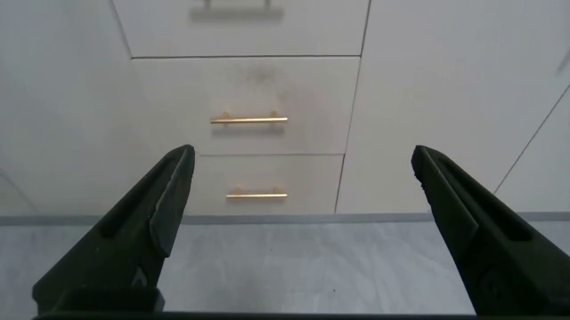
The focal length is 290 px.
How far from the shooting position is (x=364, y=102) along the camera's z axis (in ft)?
1.977

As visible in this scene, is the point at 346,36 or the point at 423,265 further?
the point at 423,265

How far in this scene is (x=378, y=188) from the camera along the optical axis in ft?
2.603

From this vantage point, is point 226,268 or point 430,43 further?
point 226,268

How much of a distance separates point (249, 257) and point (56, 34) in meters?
0.639

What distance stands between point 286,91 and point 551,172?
743 mm

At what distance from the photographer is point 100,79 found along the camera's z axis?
1.788 ft

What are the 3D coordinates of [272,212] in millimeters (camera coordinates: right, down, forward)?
(-33, 152, 840)

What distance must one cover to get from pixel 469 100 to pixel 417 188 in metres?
0.271

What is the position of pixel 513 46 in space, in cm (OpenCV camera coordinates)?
(41.6, -20.5, 52.6)

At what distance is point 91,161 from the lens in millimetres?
689

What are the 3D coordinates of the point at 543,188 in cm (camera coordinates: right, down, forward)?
(72.3, 8.3, 80.7)

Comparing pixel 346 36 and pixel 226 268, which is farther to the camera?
pixel 226 268

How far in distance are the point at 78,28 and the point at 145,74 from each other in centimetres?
11.9

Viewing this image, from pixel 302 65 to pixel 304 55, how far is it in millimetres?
18

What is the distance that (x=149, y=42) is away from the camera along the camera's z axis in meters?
0.501

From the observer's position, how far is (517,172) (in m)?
0.762

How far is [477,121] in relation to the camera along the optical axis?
646 mm

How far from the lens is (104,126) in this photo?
24.44 inches

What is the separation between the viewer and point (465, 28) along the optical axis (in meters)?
0.505

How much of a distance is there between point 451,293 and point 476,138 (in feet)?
1.313
